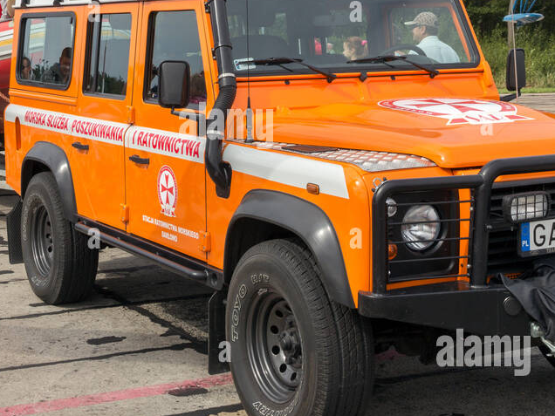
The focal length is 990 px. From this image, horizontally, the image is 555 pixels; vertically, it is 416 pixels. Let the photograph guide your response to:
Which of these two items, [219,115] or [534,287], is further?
[219,115]

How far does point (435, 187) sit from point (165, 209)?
2069 millimetres

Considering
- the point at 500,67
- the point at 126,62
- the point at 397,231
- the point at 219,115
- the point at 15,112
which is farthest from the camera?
the point at 500,67

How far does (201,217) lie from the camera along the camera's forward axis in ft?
17.2

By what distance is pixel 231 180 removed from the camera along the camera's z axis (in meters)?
4.89

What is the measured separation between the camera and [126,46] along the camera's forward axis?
5.98 m

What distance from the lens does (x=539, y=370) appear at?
224 inches

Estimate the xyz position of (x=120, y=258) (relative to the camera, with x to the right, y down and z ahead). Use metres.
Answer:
(-1.37, 0.44, 8.61)

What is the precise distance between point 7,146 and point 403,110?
3.90 meters

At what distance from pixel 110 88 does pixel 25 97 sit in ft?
5.22

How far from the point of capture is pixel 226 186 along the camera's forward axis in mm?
4923

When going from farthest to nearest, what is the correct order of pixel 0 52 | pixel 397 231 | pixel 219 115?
pixel 0 52 → pixel 219 115 → pixel 397 231

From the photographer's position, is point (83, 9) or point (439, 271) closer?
point (439, 271)

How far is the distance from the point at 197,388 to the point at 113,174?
150cm

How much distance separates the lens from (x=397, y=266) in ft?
13.2

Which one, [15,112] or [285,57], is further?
[15,112]

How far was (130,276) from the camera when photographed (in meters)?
7.98

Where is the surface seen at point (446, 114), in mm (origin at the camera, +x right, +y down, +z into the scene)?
(822, -457, 4855)

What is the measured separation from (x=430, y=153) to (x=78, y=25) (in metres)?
3.24

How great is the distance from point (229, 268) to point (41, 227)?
275 centimetres

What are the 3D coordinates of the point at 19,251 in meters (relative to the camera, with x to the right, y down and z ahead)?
(-1.96, 0.33, 7.46)

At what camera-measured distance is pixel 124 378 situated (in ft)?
18.2

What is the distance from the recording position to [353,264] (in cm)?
399
